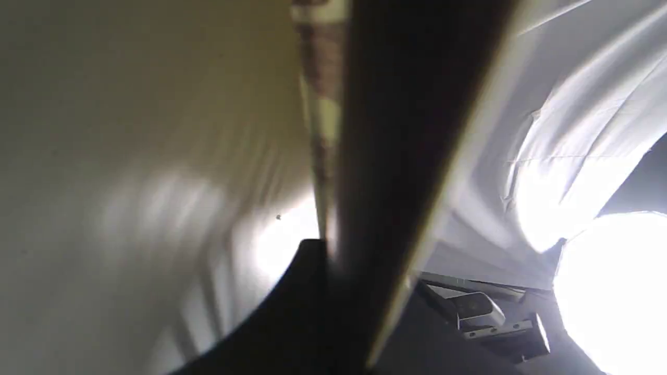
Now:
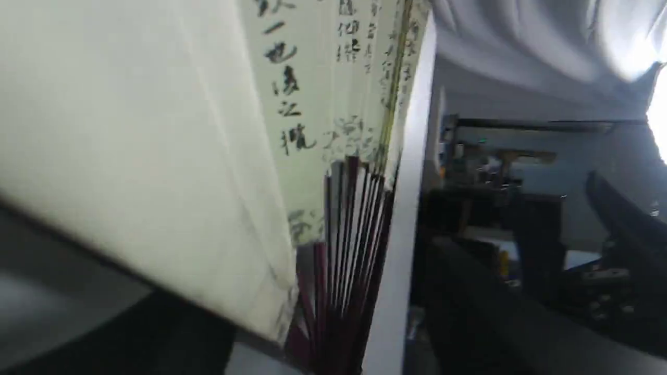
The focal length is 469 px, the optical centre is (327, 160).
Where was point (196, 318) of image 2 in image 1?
on the gripper
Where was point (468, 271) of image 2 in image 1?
on the gripper
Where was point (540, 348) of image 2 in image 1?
on the gripper
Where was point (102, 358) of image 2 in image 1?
on the gripper
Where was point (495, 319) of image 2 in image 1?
on the gripper
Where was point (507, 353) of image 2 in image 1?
on the gripper
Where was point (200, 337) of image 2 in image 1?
on the gripper
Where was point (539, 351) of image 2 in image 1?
on the gripper
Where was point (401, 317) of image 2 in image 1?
out of view
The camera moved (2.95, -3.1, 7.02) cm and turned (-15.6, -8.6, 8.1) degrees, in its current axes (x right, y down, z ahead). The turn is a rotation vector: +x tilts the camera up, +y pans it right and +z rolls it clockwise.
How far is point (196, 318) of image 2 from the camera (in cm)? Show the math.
In image 1: it moves with the camera, so can't triangulate
Estimated depth: about 8.7 cm
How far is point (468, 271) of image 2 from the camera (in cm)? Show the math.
In image 1: it moves with the camera, so can't triangulate
Estimated depth: about 9.9 cm
